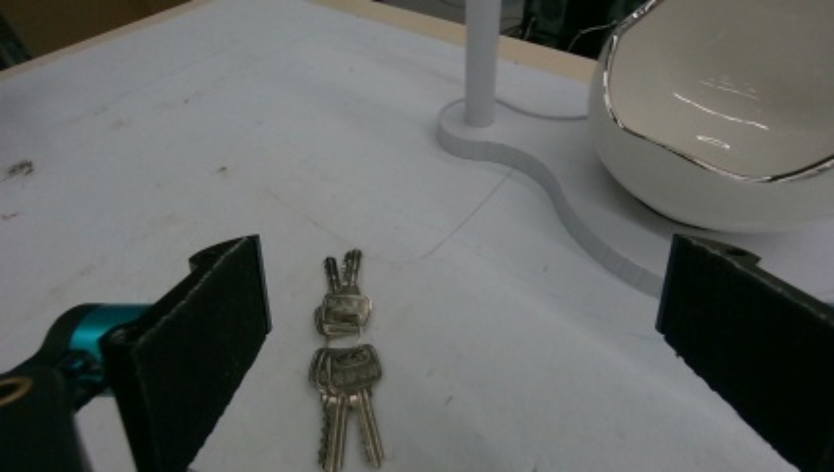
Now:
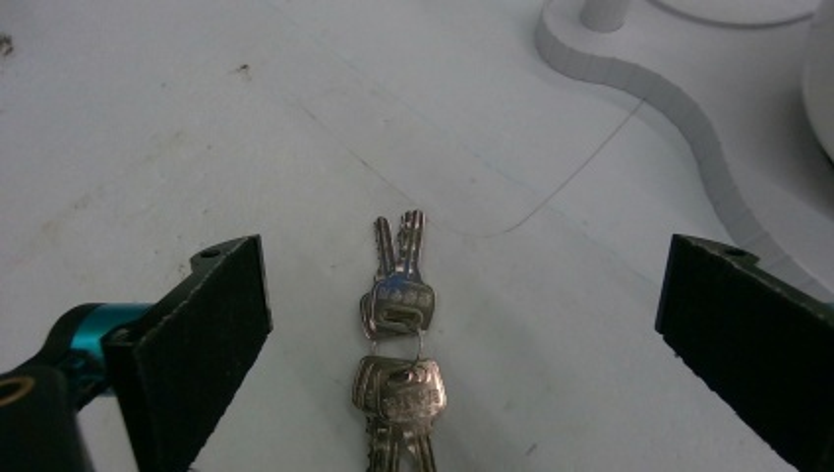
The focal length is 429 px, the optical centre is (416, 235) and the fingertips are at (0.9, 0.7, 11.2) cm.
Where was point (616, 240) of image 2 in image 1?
[503, 257]
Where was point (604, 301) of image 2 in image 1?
[497, 296]
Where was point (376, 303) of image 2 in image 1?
[326, 310]
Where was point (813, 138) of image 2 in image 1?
[617, 183]
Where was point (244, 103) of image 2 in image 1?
[223, 192]
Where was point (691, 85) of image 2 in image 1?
[540, 154]
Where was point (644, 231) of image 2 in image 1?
[522, 249]
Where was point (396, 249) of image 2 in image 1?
[341, 275]
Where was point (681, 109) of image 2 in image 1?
[538, 170]
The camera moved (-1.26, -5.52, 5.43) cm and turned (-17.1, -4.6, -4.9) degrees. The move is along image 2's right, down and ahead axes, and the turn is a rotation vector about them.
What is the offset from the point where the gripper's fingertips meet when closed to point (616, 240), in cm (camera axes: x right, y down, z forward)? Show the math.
Same point in image 1: (503, 257)
Lens distortion: small
Corrected for the turn = (503, 257) rotated by (17.1, 4.6, 4.9) degrees = (546, 135)
Shift in y = 135 - 240 = -105 px
Pixels from centre = 135 - 235 = -100 px
Depth = (focal length * move down - pixels from centre * move ahead) / shift = (429 * (-5.52) - (-100) * 5.43) / (-105) = (-2368.08 - (-543)) / (-105) = -1825.08 / (-105) = 17.4 cm
Right of the camera = (x - centre x) * depth / focal length = (616 - 416) * 17.4 / 429 = 8.1 cm
Down from the camera = (y - centre y) * depth / focal length = (240 - 235) * 17.4 / 429 = 0.2 cm
From the fingertips = (right, down, depth) - fingertips = (8.1, 0.2, 17.4) - (0.9, 0.7, 11.2) = (7.2, -0.5, 6.2) cm
If I closed now, would that point be between the fingertips? no
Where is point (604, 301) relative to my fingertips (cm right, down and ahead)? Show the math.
Same point in image 1: (497, 296)
Lens distortion: small
Corrected for the turn = (497, 296) rotated by (17.1, 4.6, 4.9) degrees = (533, 175)
Shift in y = 175 - 301 = -126 px
Pixels from centre = 175 - 235 = -60 px
Depth = (focal length * move down - pixels from centre * move ahead) / shift = (429 * (-5.52) - (-60) * 5.43) / (-126) = (-2368.08 - (-325.8)) / (-126) = -2042.28 / (-126) = 16.2 cm
Right of the camera = (x - centre x) * depth / focal length = (604 - 416) * 16.2 / 429 = 7.1 cm
Down from the camera = (y - centre y) * depth / focal length = (301 - 235) * 16.2 / 429 = 2.5 cm
From the fingertips = (right, down, depth) - fingertips = (7.1, 2.5, 16.2) - (0.9, 0.7, 11.2) = (6.2, 1.8, 5.0) cm
If I closed now, would that point be between the fingertips? no
